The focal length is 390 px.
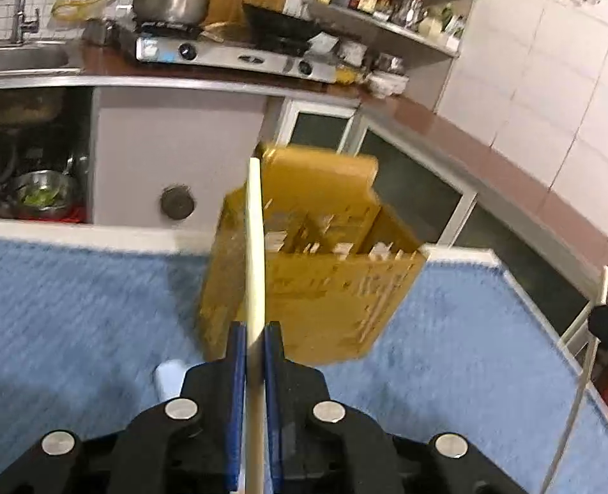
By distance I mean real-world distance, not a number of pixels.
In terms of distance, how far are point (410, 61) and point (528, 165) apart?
2.562 feet

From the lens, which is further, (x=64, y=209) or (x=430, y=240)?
(x=430, y=240)

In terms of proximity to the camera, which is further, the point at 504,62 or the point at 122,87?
the point at 504,62

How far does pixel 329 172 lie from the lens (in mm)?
305

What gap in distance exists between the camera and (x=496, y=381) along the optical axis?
0.405 metres

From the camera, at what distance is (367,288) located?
0.295 meters

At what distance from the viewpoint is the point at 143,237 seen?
0.400 metres

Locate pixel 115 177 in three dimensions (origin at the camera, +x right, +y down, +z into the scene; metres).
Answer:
(-0.548, -0.204, 1.050)

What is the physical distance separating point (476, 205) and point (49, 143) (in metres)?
1.457

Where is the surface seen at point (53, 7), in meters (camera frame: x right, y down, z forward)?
(-0.824, -0.825, 0.953)

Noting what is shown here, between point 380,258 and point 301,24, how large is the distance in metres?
1.208

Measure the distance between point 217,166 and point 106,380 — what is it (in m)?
1.082

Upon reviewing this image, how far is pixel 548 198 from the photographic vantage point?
1.217 m

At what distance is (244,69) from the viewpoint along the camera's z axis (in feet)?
3.557

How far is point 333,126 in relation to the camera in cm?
135.5

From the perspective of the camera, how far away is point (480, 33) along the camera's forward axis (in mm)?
1458

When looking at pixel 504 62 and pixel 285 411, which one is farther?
pixel 504 62

